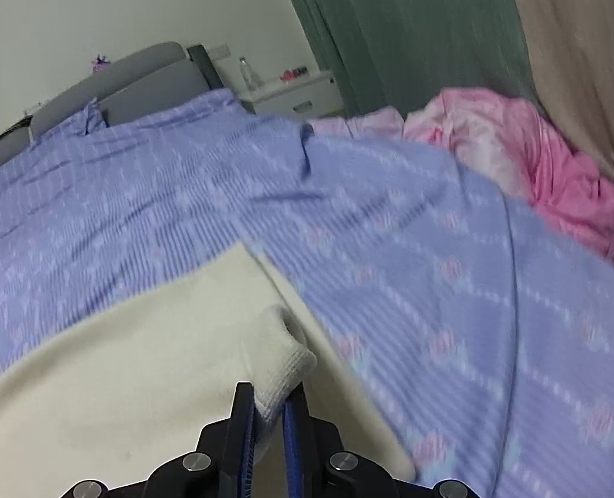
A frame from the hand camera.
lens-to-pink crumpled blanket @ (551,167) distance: 0.70 m
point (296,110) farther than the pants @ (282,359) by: 1.61 m
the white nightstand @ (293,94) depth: 1.71 m
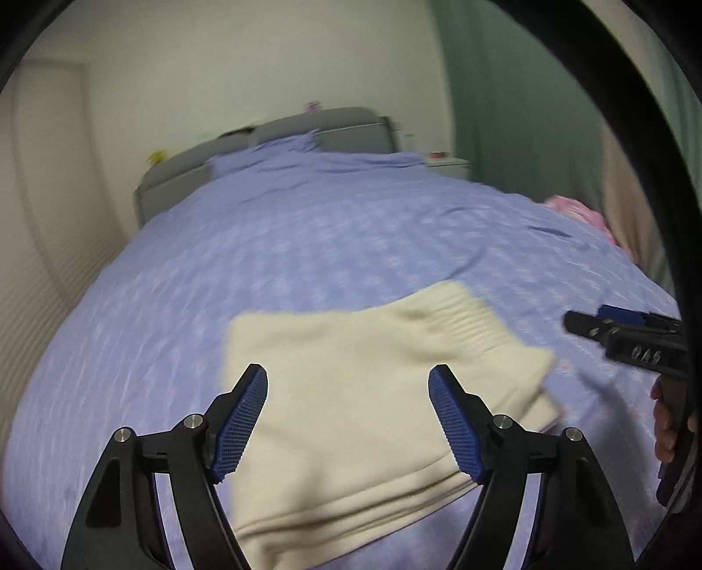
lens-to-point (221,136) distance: 1.45 m
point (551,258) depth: 0.44 m
